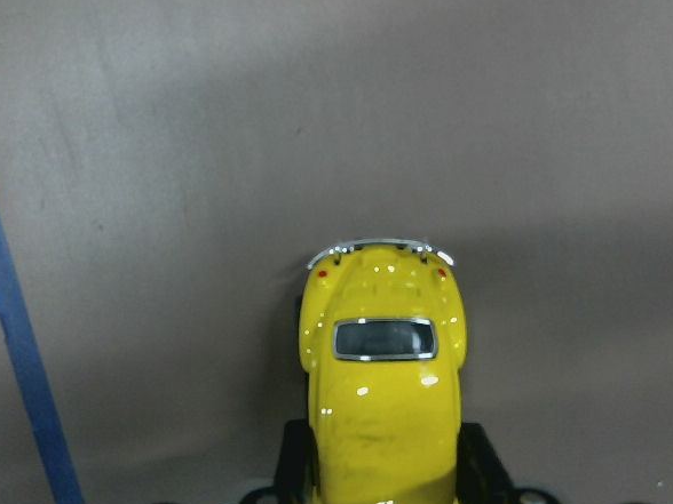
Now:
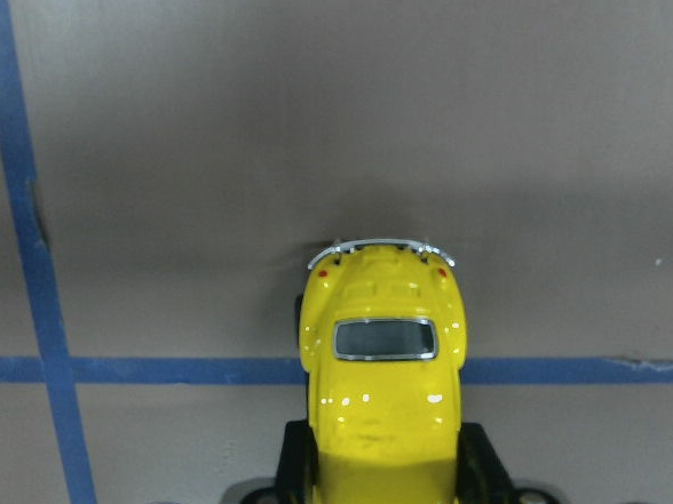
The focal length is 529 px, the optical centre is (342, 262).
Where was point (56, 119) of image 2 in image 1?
[95, 445]
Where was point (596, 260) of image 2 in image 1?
[597, 481]
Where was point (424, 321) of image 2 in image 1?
moved
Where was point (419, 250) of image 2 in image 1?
moved
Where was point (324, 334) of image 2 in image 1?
moved
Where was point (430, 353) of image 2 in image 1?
moved
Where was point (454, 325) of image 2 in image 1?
moved
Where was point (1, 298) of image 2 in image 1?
out of view
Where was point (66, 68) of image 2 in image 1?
[99, 403]
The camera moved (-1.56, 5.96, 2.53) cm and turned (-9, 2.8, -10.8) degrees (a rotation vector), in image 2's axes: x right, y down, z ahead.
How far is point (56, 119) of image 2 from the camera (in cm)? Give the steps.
Match in image 1: (95, 445)
Lens distortion: small
Without the rotation = (95, 445) rotated by (9, -2.8, 10.8) degrees = (50, 309)
Shift in y = 309 − 119 = 190 px
Pixels from centre = 309 − 262 = 47 px
Depth = (focal length × move down − pixels from centre × move ahead) ÷ shift = (529 × 5.96 − 47 × 2.53) ÷ 190 = (3152.84 − 118.91) ÷ 190 = 3033.93 ÷ 190 = 16.0 cm
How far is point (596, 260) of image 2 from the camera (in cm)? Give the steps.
Match in image 1: (597, 481)
Lens distortion: small
Without the rotation = (597, 481) rotated by (9, -2.8, 10.8) degrees = (519, 424)
Shift in y = 424 − 260 = 164 px
Pixels from centre = 424 − 262 = 162 px
Depth = (focal length × move down − pixels from centre × move ahead) ÷ shift = (529 × 5.96 − 162 × 2.53) ÷ 164 = (3152.84 − 409.86) ÷ 164 = 2742.98 ÷ 164 = 16.7 cm
